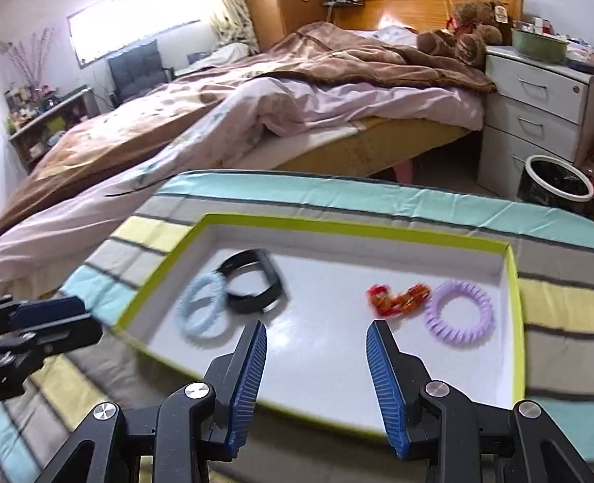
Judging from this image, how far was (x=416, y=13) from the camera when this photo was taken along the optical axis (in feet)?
4.459

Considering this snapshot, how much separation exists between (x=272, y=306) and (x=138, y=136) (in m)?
0.772

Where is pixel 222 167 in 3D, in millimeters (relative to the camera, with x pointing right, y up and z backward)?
(-175, 172, -714)

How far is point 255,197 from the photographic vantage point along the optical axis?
14.67 inches

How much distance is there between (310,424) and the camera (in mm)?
168

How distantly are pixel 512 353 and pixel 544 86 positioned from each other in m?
0.997

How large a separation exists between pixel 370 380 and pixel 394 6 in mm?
2047

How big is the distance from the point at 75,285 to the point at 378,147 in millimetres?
819

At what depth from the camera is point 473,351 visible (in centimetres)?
17.8

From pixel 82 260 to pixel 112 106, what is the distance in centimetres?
222.2

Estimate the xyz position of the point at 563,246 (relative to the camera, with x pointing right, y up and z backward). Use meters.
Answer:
(0.250, -0.003, -0.221)

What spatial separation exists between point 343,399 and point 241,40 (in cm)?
288.0

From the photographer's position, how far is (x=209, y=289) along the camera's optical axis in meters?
0.271

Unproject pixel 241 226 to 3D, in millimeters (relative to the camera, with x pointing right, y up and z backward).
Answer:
(-53, 15, -301)

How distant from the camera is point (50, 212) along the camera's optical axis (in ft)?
1.919

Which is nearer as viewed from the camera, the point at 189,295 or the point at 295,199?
the point at 189,295

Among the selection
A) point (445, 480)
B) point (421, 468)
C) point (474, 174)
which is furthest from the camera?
point (474, 174)

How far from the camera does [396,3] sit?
4.727 feet

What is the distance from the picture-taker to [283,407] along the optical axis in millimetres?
149

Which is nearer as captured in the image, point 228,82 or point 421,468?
point 421,468

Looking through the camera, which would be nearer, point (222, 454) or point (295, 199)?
point (222, 454)

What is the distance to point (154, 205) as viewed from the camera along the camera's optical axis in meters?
0.418

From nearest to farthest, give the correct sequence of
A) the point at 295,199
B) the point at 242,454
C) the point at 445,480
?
1. the point at 445,480
2. the point at 242,454
3. the point at 295,199
